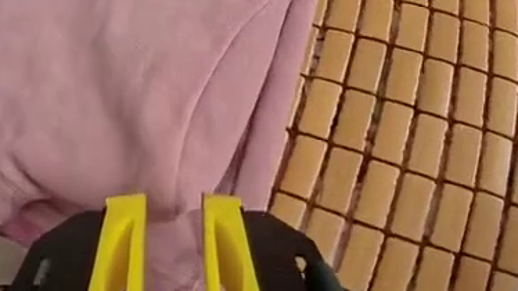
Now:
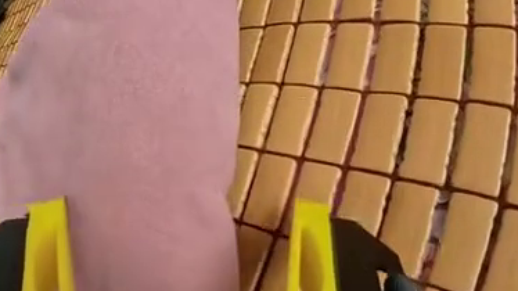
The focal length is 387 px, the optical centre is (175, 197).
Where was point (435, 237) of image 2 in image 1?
[315, 55]
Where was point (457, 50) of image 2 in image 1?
out of view
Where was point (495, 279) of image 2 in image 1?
[353, 76]
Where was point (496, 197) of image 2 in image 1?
[351, 35]
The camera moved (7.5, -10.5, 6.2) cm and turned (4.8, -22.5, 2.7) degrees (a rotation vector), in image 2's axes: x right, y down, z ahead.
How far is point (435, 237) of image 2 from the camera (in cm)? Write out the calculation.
In image 1: (315, 55)
Lens distortion: too large to triangulate
Depth by eye: about 14.4 cm
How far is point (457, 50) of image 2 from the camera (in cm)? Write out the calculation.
In image 1: out of view, so can't triangulate
Depth by eye: about 15.0 cm
